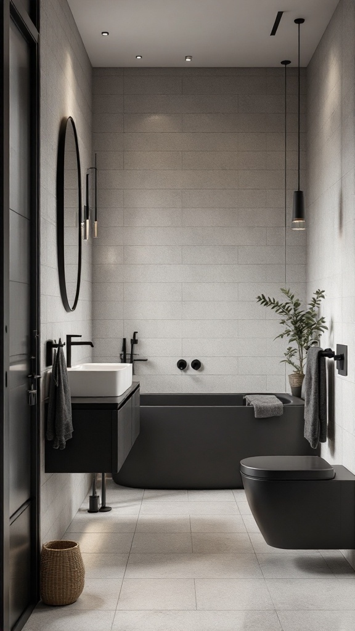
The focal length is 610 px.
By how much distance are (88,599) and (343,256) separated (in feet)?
8.25

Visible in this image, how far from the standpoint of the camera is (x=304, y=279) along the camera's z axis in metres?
5.38

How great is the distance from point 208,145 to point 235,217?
2.25 ft

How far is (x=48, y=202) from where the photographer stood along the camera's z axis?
11.6 feet

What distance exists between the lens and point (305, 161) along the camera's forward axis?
5348mm

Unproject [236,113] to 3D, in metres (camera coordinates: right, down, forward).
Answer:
(0.52, -1.78, 5.41)

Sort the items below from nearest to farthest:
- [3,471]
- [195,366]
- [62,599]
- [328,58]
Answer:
[3,471]
[62,599]
[328,58]
[195,366]

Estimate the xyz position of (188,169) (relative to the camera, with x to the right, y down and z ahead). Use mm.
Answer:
(95, -1283, 5402)

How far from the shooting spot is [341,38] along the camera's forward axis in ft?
13.3

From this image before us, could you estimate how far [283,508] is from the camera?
3.38 metres

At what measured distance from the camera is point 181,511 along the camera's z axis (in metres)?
4.34

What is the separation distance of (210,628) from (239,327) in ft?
9.75

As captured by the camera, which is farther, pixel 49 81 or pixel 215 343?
pixel 215 343

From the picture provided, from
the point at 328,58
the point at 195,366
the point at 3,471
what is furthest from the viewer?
the point at 195,366

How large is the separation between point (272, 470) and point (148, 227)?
107 inches

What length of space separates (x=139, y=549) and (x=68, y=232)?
6.70 ft

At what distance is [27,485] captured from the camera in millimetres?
3018

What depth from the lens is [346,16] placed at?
13.0 ft

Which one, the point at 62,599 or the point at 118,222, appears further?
the point at 118,222

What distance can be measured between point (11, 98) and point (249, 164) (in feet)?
9.91

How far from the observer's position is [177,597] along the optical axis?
3059 millimetres

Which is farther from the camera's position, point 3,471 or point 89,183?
point 89,183

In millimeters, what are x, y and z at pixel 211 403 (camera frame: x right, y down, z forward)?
(294, 756, 5281)
